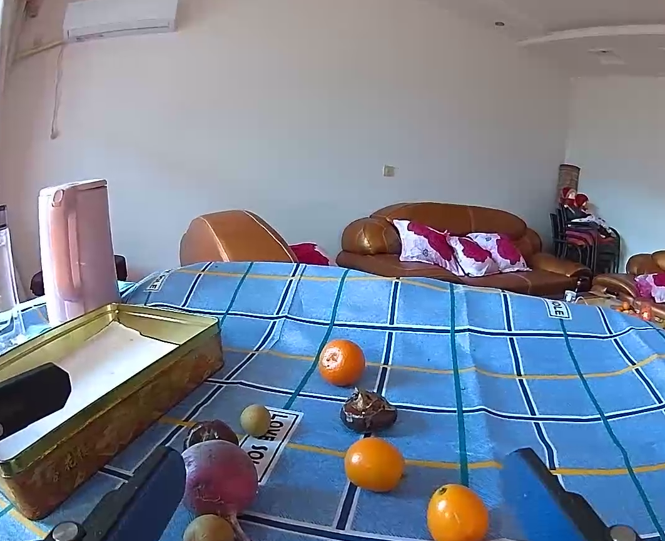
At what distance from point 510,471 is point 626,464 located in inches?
9.91

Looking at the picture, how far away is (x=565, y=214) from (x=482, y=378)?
3974 mm

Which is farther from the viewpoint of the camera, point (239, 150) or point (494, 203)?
point (494, 203)

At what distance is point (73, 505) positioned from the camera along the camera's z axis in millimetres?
183

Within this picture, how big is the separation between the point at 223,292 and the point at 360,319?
0.21 meters

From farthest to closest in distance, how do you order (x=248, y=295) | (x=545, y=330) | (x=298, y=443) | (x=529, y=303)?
1. (x=248, y=295)
2. (x=529, y=303)
3. (x=545, y=330)
4. (x=298, y=443)

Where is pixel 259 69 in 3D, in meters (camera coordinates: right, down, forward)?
(-0.523, -1.478, 2.482)

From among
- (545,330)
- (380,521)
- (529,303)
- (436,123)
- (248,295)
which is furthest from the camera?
(436,123)

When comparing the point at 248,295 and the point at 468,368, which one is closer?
the point at 468,368

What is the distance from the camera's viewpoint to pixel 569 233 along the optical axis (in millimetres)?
3448

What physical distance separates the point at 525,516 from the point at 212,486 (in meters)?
0.17

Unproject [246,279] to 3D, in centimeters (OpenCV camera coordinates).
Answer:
(-13.0, 1.2, 57.7)

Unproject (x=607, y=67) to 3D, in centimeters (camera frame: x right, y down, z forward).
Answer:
(298.0, -246.9, 305.6)

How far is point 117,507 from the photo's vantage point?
2.48 inches

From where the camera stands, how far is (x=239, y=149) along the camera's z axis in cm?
256.3

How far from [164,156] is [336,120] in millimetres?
1277

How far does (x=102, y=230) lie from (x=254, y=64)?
7.883ft

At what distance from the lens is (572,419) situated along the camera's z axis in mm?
293

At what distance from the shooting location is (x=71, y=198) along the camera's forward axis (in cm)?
44.9

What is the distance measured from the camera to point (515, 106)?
3.50 meters

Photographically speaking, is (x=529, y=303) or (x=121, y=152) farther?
(x=121, y=152)

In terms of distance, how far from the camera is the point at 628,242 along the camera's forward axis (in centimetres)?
322.0

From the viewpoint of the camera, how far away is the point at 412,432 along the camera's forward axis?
29.1 centimetres
